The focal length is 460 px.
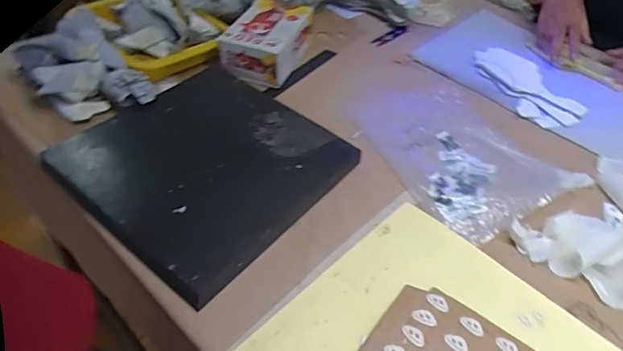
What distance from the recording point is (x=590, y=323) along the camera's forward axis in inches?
20.02

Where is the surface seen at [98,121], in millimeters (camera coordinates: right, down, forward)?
(-299, -76, 646)

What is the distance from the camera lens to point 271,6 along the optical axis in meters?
0.782

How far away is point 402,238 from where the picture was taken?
22.23 inches

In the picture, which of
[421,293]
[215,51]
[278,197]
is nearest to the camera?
[421,293]

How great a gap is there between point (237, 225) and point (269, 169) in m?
0.097

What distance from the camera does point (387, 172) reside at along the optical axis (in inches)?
24.60

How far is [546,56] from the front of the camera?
875mm

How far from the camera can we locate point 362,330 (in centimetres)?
47.6

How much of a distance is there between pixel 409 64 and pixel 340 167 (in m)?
0.317

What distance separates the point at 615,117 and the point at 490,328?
1.564 feet

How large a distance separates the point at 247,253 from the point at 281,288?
5.3cm

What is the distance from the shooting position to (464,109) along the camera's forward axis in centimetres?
73.9

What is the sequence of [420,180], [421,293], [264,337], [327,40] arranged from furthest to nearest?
[327,40] > [420,180] > [421,293] > [264,337]

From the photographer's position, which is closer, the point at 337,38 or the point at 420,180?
the point at 420,180

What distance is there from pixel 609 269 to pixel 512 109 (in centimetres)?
31.1

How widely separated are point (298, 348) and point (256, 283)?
84 millimetres

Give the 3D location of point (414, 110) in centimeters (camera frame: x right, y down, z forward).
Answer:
(16.2, -10.2, 72.7)

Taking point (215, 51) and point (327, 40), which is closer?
point (215, 51)

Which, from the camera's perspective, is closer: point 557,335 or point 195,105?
point 557,335

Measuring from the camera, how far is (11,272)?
1.089 ft

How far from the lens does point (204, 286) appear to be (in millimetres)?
474

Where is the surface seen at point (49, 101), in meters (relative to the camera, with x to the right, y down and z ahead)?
(-0.375, -0.105, 0.658)
